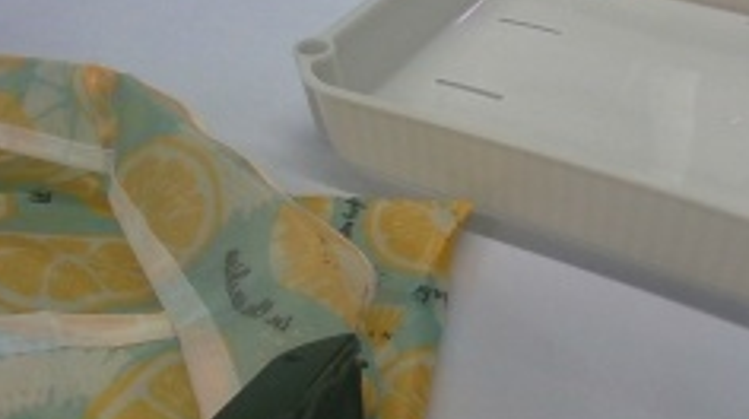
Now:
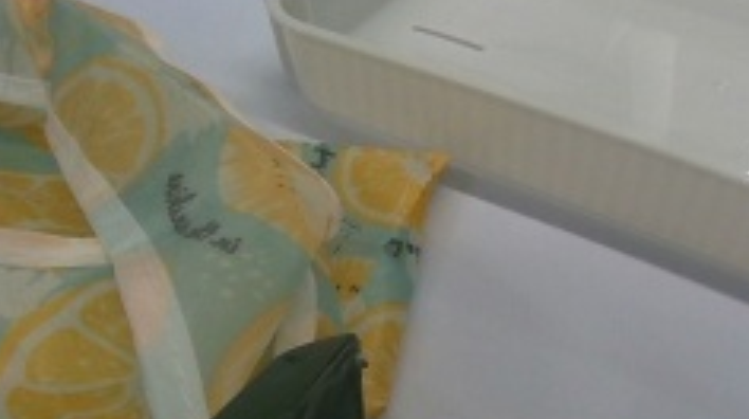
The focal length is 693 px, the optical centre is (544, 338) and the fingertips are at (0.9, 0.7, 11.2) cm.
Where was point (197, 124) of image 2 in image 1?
[250, 201]
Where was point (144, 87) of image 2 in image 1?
[203, 166]
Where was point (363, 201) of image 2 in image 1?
[391, 249]
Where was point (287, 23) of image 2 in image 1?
[318, 88]
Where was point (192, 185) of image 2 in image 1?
[246, 261]
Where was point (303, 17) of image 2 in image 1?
[332, 81]
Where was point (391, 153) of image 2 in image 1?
[418, 204]
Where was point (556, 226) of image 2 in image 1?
[577, 267]
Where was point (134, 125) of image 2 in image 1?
[195, 202]
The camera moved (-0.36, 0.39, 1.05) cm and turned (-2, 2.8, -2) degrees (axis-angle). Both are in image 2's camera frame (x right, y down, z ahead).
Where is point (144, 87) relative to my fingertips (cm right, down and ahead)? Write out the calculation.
Match in image 1: (203, 166)
Lens distortion: small
With the camera's turn undone = (203, 166) rotated by (2, -2.8, 2) degrees = (163, 122)
Parallax in y = 122 - 87 = 35 px
Pixels from centre = 122 - 338 = -216 px
Depth = (focal length × move down - pixels from centre × move ahead) / parallax = (693 × 0.39 - (-216) × 1.05) / 35 = (270.27 - (-226.8)) / 35 = 497.07 / 35 = 14.2 cm
Right of the camera = (x - centre x) × depth / focal length = (144 - 544) × 14.2 / 693 = -8.2 cm
Down from the camera = (y - centre y) × depth / focal length = (87 - 338) × 14.2 / 693 = -5.1 cm
Offset = (right, down, depth) - fingertips = (-8.2, -5.1, 14.2) - (0.9, 0.7, 11.2) = (-9.1, -5.8, 3.0) cm
Would closing now pinch that exact spot? no
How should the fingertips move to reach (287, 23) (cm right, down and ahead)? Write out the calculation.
Match in image 1: (318, 88)
Lens distortion: small
With the camera's turn undone = (318, 88) rotated by (2, -2.8, 2) degrees = (286, 47)
Parallax in y = 47 - 23 = 24 px
Pixels from centre = 47 - 338 = -291 px
Depth = (focal length × move down - pixels from centre × move ahead) / parallax = (693 × 0.39 - (-291) × 1.05) / 24 = (270.27 - (-305.55)) / 24 = 575.82 / 24 = 24.0 cm
Right of the camera = (x - centre x) × depth / focal length = (287 - 544) × 24.0 / 693 = -8.9 cm
Down from the camera = (y - centre y) × depth / focal length = (23 - 338) × 24.0 / 693 = -10.9 cm
Offset = (right, down, depth) - fingertips = (-8.9, -10.9, 24.0) - (0.9, 0.7, 11.2) = (-9.8, -11.6, 12.8) cm
Would closing now pinch that exact spot? no
